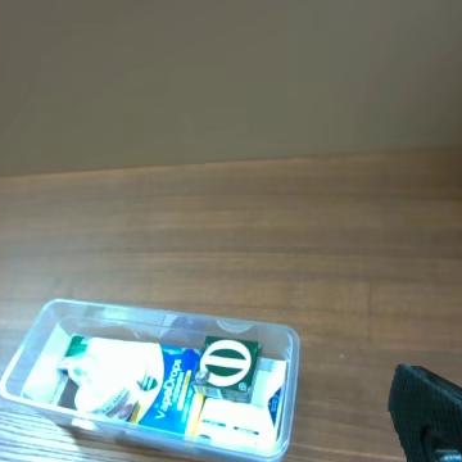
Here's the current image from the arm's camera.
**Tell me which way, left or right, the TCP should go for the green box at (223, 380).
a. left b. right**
b. right

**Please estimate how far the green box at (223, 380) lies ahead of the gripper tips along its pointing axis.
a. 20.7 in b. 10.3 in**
b. 10.3 in

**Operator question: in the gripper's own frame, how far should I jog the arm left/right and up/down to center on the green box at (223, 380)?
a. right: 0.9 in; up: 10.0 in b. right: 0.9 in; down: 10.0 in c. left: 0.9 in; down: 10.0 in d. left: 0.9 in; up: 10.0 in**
b. right: 0.9 in; down: 10.0 in

